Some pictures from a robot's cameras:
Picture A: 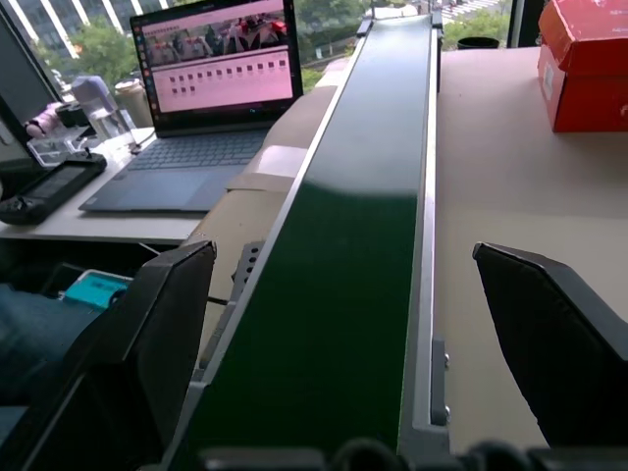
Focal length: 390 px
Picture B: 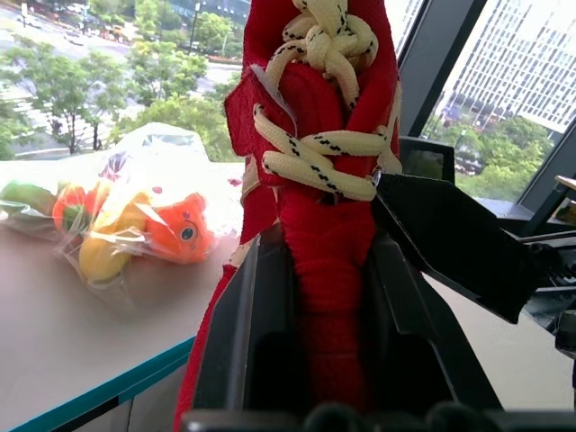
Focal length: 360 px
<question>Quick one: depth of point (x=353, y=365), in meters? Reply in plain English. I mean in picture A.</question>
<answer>Somewhere near 0.148 metres.</answer>
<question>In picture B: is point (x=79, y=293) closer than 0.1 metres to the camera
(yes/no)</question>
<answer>no</answer>
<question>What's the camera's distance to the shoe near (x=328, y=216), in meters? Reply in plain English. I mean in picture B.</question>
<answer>Maybe 0.075 metres.</answer>
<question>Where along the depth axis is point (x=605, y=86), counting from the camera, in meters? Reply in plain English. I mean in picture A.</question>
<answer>Depth: 0.331 metres.</answer>
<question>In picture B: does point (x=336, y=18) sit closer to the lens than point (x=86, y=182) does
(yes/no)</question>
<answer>yes</answer>
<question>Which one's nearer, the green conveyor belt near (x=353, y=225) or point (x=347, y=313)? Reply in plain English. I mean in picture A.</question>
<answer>I'd say point (x=347, y=313).</answer>
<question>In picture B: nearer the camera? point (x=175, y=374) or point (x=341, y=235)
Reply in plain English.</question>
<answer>Looks like point (x=341, y=235).</answer>
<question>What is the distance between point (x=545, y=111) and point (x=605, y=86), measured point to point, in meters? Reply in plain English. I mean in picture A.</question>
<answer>Roughly 0.076 metres.</answer>
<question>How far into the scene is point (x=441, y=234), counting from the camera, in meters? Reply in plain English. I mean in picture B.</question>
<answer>Maybe 0.109 metres.</answer>
